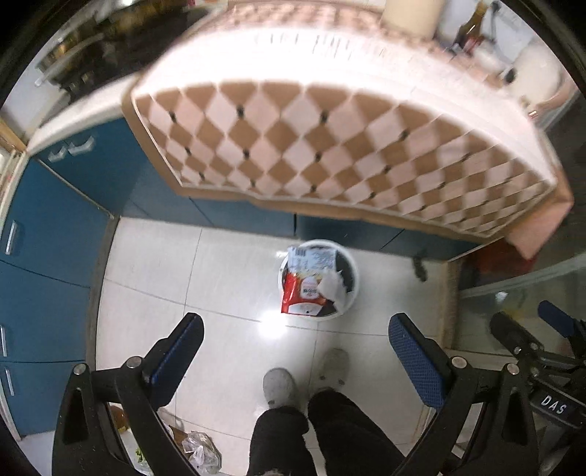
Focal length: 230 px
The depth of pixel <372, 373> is 83.2 centimetres.
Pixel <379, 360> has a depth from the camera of 84.8 centimetres.
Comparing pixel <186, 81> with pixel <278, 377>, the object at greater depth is pixel <278, 377>.
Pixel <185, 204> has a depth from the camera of 71.8 centimetres.
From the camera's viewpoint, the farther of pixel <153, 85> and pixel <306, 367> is pixel <306, 367>.
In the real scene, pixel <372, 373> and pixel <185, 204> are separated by 100.7 centimetres, point to point.
